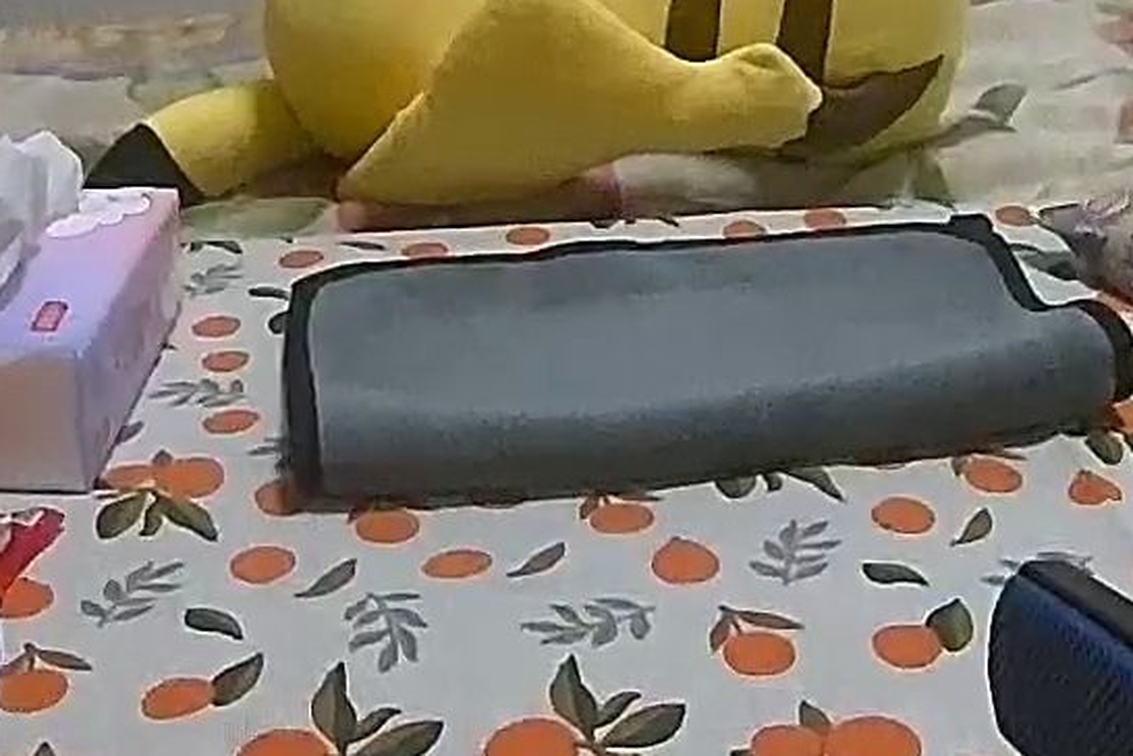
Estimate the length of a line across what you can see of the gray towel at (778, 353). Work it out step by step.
Real size: about 31.0 cm
Edge pixels: (285, 389), (1126, 329)
Apparent size = sqrt((1126 - 285)^2 + (389 - 329)^2) = 843 px
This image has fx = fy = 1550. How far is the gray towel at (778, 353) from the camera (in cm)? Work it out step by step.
Depth = focal length * real size / apparent size = 1550 * 31.0 / 843 = 57.0 cm
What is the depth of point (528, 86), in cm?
73.3
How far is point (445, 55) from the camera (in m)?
0.78
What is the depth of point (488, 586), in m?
0.46
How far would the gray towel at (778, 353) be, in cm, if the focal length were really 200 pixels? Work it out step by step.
Depth = focal length * real size / apparent size = 200 * 31.0 / 843 = 7.4 cm
